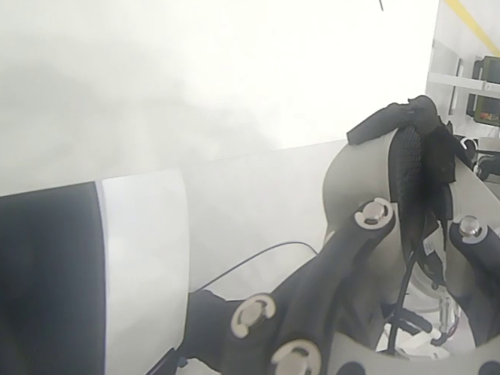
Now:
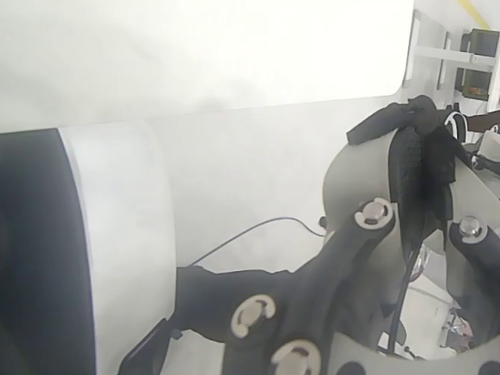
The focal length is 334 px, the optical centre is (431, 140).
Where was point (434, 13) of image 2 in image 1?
[447, 41]
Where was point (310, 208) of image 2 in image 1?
[320, 232]
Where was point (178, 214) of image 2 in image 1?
[191, 237]
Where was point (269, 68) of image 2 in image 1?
[297, 111]
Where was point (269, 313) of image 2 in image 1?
on the gripper
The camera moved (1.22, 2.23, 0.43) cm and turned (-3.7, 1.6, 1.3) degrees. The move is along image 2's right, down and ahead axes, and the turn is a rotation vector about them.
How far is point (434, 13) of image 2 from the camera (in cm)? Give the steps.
Same point in image 1: (447, 41)
Lens distortion: small
With the camera's turn undone = (447, 41) rotated by (3.7, -1.6, -1.3) degrees = (435, 17)
Parallax in y = 17 - 13 = 4 px, too small to triangulate
Depth ≈ 245.2 cm
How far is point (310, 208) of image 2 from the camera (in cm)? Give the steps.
Same point in image 1: (320, 232)
Lens distortion: small
With the camera's turn undone = (320, 232) rotated by (3.7, -1.6, -1.3) degrees = (313, 212)
Parallax in y = 212 - 208 = 4 px, too small to triangulate
Depth ≈ 157.0 cm
